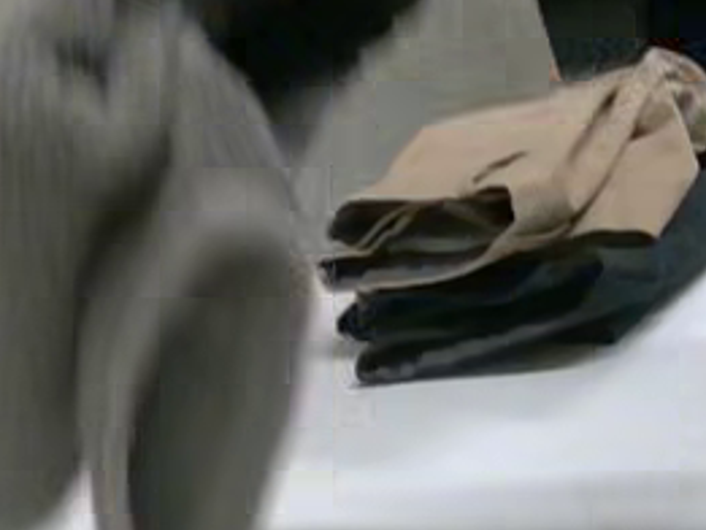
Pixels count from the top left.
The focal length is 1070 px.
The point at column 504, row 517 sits 48 centimetres from the camera.
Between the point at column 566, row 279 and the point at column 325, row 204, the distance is 56 centimetres.
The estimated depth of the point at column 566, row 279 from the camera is 59 centimetres.
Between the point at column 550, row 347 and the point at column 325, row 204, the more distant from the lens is the point at column 325, row 204.
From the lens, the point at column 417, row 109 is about 129 centimetres away.
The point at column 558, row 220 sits 61 centimetres from the camera.
